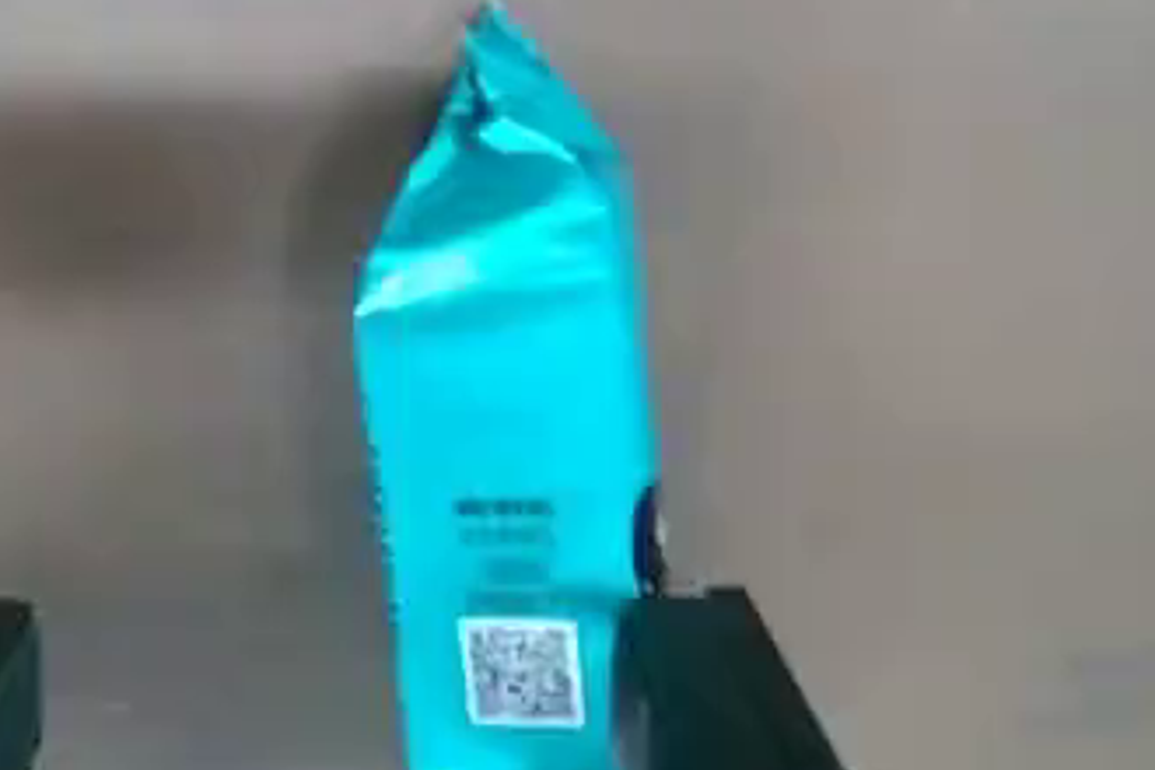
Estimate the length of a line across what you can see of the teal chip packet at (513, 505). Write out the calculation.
Real span ~ 3.6 cm
Endpoints: (380, 518), (656, 493)
Span in the image = sqrt((656 - 380)**2 + (518 - 493)**2) = 277 px
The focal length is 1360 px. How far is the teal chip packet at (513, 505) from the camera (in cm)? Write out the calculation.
Distance = focal length * real span / span in the image = 1360 * 3.6 / 277 = 17.7 cm
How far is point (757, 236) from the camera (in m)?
0.220
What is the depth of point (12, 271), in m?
0.192
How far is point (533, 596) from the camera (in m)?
0.174
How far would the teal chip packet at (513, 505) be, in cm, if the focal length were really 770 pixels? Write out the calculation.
Distance = focal length * real span / span in the image = 770 * 3.6 / 277 = 10.0 cm
